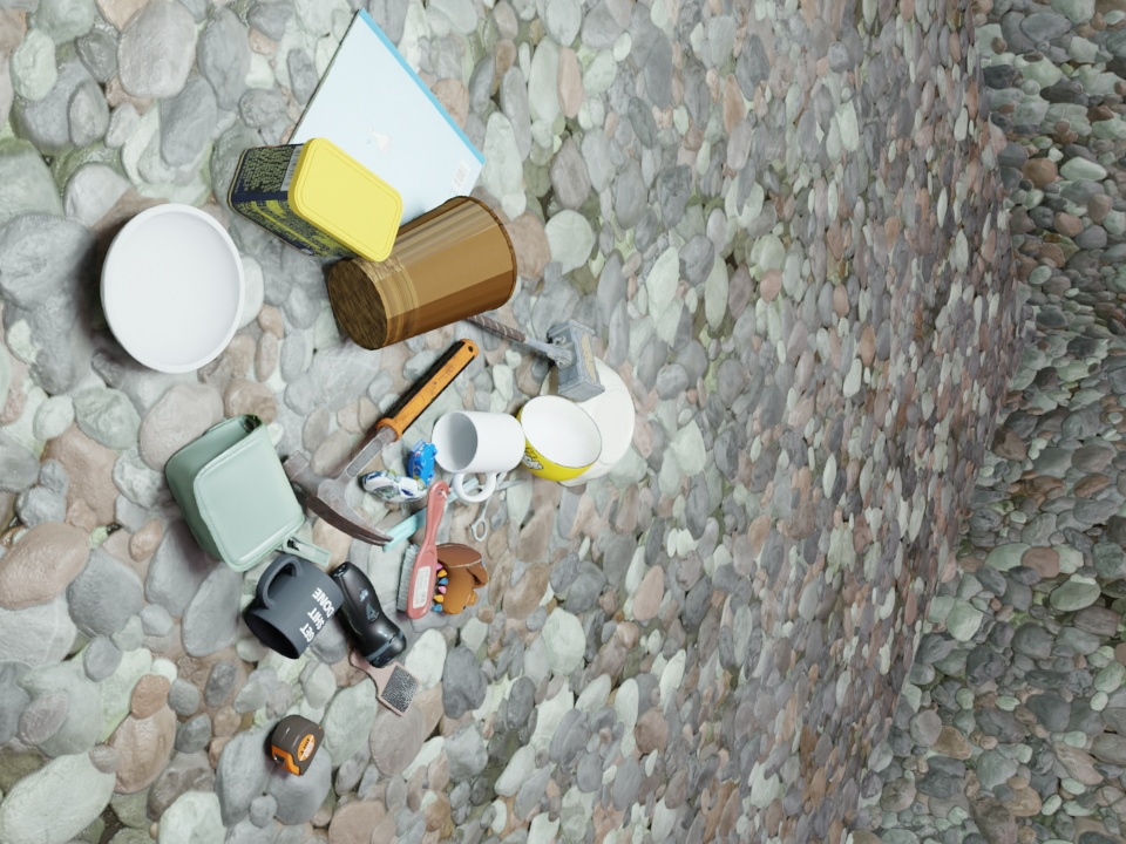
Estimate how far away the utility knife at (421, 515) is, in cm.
129.3
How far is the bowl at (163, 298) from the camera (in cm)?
96.9
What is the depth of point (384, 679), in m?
1.27
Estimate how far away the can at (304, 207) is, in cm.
104.7
